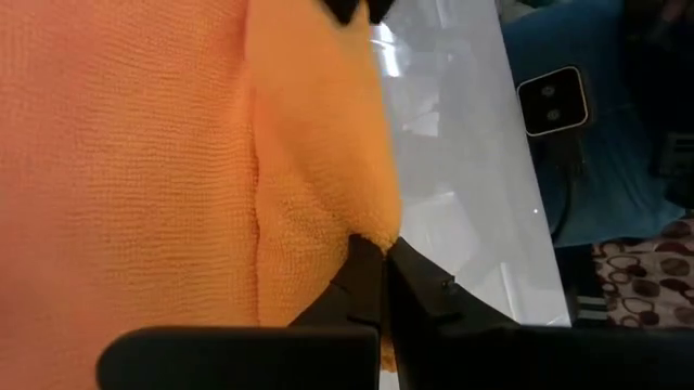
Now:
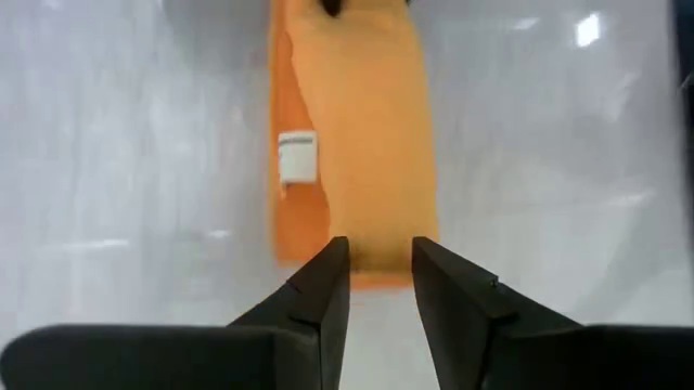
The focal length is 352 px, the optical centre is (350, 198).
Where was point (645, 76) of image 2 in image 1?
[498, 70]
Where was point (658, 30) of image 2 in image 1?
[498, 32]
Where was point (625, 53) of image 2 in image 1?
[481, 49]
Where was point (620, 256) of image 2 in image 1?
[512, 232]
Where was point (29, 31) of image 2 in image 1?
out of view
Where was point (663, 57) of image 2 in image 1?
[505, 55]
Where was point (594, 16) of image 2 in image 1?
[455, 14]
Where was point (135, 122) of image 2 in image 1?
out of view
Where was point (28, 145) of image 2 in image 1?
out of view
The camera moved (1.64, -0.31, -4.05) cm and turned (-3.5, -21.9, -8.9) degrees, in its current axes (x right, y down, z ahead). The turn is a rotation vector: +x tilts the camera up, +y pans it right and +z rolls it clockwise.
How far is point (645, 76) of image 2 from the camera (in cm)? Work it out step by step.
Same point in image 1: (498, 70)
Lens distortion: small
With the camera's turn undone = (498, 70) rotated by (3.5, 21.9, 8.9) degrees = (736, 46)
Parallax in x = 736 - 645 = 91 px
Pixels from centre = 736 - 350 = 386 px
Depth = (focal length * move right - pixels from centre * move ahead) / parallax = (352 * 1.64 - 386 * (-4.05)) / 91 = (577.28 - (-1563.3)) / 91 = 2140.58 / 91 = 23.5 cm
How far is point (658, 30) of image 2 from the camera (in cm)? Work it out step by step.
Same point in image 1: (498, 32)
Lens distortion: small
With the camera's turn undone = (498, 32) rotated by (3.5, 21.9, 8.9) degrees = (749, -8)
Parallax in x = 749 - 658 = 91 px
Pixels from centre = 749 - 350 = 399 px
Depth = (focal length * move right - pixels from centre * move ahead) / parallax = (352 * 1.64 - 399 * (-4.05)) / 91 = (577.28 - (-1615.95)) / 91 = 2193.23 / 91 = 24.1 cm
